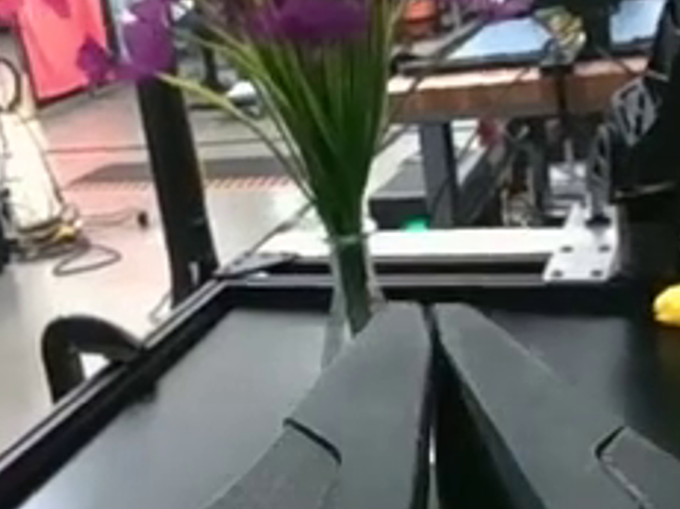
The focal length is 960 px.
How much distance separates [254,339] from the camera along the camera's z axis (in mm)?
778

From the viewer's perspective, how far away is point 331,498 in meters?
0.064

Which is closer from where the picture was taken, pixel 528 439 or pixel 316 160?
pixel 528 439

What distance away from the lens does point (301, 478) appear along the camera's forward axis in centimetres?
6.7

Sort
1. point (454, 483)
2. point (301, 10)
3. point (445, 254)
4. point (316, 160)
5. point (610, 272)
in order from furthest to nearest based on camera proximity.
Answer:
point (445, 254)
point (610, 272)
point (316, 160)
point (301, 10)
point (454, 483)

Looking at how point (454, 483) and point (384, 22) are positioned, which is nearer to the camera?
point (454, 483)

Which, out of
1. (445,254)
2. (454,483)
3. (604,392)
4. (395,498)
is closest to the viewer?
(395,498)

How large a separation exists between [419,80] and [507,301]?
45.94 inches

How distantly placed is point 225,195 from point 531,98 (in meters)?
2.616

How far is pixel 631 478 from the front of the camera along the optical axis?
6.7 centimetres

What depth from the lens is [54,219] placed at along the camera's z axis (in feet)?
13.849

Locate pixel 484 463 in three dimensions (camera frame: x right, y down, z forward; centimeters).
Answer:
(1.2, 1.7, 8.0)

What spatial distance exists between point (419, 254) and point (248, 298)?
6.23 inches

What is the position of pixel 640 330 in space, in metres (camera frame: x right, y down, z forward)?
(0.214, 0.054, 0.682)

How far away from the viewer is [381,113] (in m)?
0.499

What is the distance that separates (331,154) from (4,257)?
11.985 feet

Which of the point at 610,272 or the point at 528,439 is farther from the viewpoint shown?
the point at 610,272

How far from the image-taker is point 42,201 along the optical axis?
435.9 centimetres

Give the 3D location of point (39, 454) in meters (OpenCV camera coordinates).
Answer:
(-0.197, 0.130, 0.637)

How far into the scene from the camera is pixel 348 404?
79 mm

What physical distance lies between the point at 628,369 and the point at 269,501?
606 millimetres

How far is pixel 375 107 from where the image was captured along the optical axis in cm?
49.3

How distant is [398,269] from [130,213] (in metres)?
3.762
